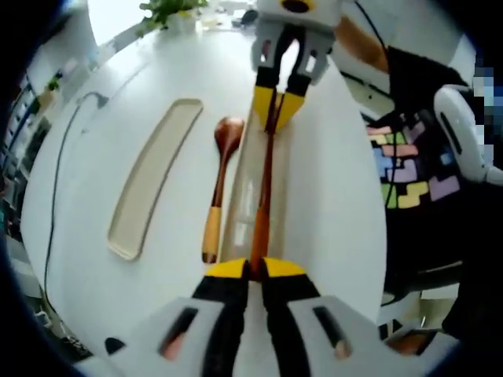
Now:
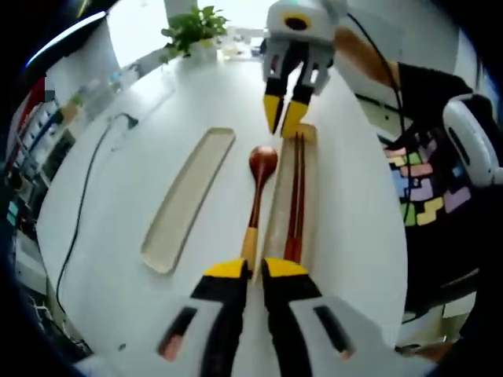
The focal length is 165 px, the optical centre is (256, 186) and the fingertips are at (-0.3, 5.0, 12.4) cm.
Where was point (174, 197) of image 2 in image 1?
[136, 177]
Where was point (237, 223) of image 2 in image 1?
[200, 202]
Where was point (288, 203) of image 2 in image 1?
[259, 182]
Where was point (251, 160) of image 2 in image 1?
[216, 133]
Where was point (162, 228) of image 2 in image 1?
[125, 211]
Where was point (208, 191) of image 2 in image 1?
[171, 168]
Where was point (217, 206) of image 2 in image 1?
[180, 185]
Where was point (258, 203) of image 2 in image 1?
[222, 179]
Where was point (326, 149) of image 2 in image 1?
[302, 125]
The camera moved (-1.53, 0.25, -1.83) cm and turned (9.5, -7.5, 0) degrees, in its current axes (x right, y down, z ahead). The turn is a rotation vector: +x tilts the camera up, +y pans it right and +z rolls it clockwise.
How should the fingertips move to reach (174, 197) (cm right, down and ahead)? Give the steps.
Same point in image 1: (136, 177)
Lens distortion: too large to triangulate
Depth ≈ 20.7 cm
Right of the camera ≈ -11.4 cm
Down from the camera ≈ 1.5 cm
From the fingertips = (right, down, depth) - fingertips = (-11.4, 1.5, 20.7) - (-0.3, 5.0, 12.4) = (-11.1, -3.5, 8.3) cm
Between the fingers? no
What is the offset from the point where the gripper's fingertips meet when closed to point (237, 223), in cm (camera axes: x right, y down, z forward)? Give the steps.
Same point in image 1: (200, 202)
Lens distortion: too large to triangulate
Depth ≈ 18.4 cm
Right of the camera = (x - centre x) × depth / focal length = (237 - 256) × 18.4 / 165 = -2.1 cm
Down from the camera = (y - centre y) × depth / focal length = (223 - 186) × 18.4 / 165 = 4.1 cm
From the fingertips = (right, down, depth) - fingertips = (-2.1, 4.1, 18.4) - (-0.3, 5.0, 12.4) = (-1.8, -0.9, 6.0) cm
Between the fingers? no
